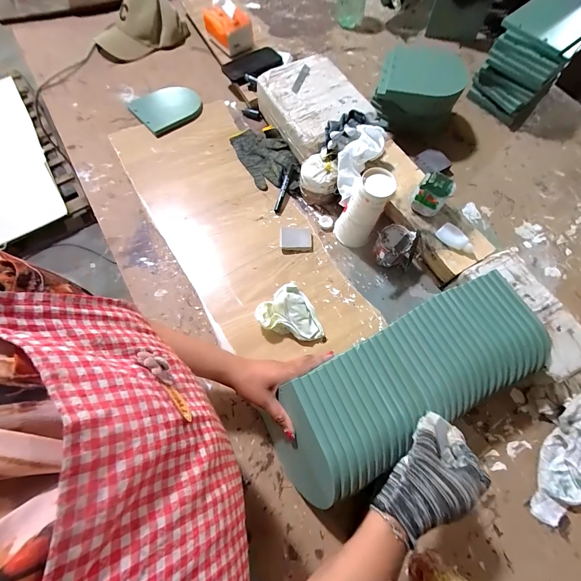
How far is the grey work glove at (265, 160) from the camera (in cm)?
72.1
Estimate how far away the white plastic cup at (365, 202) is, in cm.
59.0
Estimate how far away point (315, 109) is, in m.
0.684
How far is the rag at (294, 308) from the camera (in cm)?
56.1
